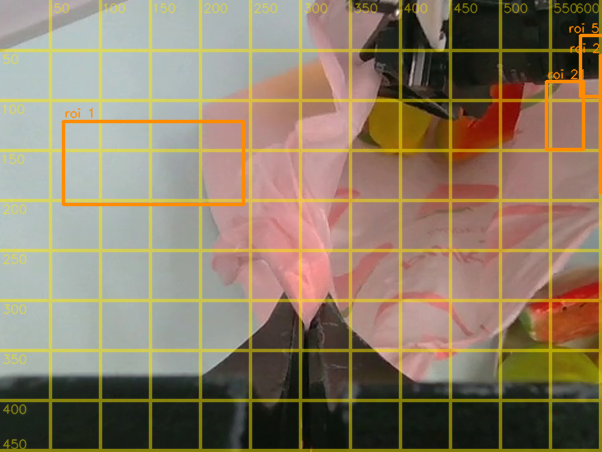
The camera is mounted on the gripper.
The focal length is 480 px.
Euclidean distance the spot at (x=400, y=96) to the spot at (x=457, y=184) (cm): 10.6
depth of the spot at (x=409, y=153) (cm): 41.7
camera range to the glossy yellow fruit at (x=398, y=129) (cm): 40.0
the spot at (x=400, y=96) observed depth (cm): 33.1
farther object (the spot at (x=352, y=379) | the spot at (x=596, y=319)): spot at (x=596, y=319)
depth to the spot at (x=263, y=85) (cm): 46.2
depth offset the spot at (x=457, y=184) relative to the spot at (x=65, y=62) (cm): -9.0
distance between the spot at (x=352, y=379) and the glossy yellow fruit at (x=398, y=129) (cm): 34.5
